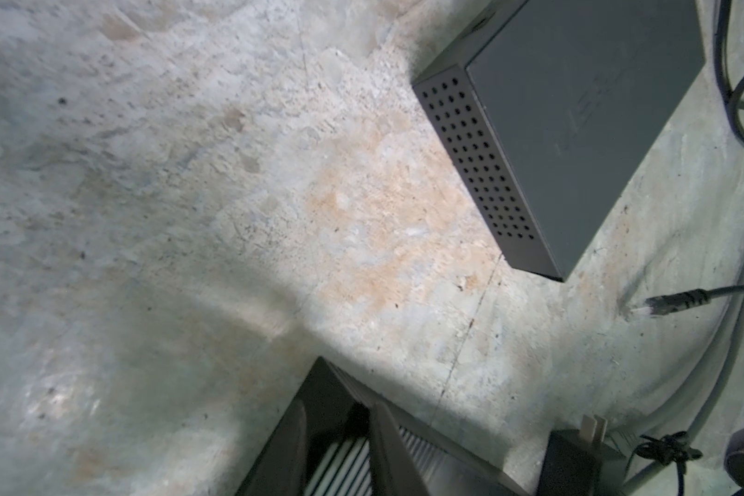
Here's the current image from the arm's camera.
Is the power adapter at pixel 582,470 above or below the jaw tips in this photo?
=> The power adapter at pixel 582,470 appears below the jaw tips in the photo.
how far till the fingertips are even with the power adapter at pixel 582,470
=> The power adapter at pixel 582,470 is 3.9 cm ahead.
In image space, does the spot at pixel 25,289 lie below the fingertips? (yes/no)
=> No.
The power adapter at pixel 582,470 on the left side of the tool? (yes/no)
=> no
